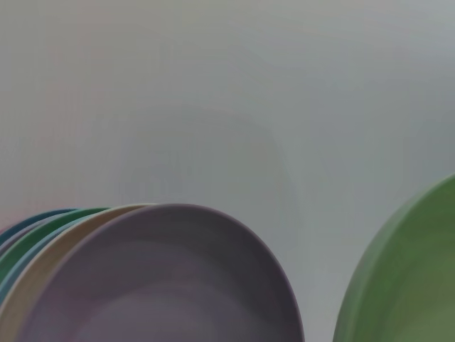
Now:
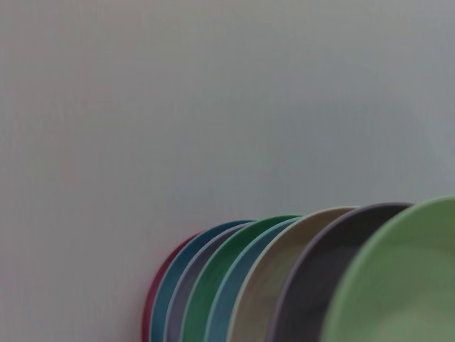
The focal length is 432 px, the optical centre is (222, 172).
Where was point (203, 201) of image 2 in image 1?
[46, 187]
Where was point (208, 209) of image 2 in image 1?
[50, 195]
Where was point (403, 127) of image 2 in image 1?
[259, 149]
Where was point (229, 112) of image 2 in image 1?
[92, 101]
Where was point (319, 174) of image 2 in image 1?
[173, 179]
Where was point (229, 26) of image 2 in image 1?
[109, 16]
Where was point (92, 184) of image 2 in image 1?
out of view
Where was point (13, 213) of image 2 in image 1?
out of view
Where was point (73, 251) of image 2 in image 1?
out of view
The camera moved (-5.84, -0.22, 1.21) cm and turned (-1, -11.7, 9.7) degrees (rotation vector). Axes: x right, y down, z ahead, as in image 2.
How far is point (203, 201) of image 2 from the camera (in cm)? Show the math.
Match in image 1: (46, 187)
Lens distortion: small
Corrected for the turn = (46, 187) rotated by (1, 11.7, -9.7) degrees = (146, 199)
Parallax in x = 146 - 203 = -57 px
Pixels from centre = 146 - 222 = -76 px
Depth = (focal length × move right - pixels from centre × move ahead) / parallax = (432 × (-5.84) - (-76) × 1.21) / (-57) = (-2522.88 - (-91.96)) / (-57) = -2430.92 / (-57) = 42.6 cm
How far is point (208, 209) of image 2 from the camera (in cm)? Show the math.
Match in image 1: (50, 195)
Lens distortion: small
Corrected for the turn = (50, 195) rotated by (1, 11.7, -9.7) degrees = (151, 206)
Parallax in x = 151 - 208 = -57 px
Pixels from centre = 151 - 222 = -71 px
Depth = (focal length × move right - pixels from centre × move ahead) / parallax = (432 × (-5.84) - (-71) × 1.21) / (-57) = (-2522.88 - (-85.91)) / (-57) = -2436.97 / (-57) = 42.8 cm
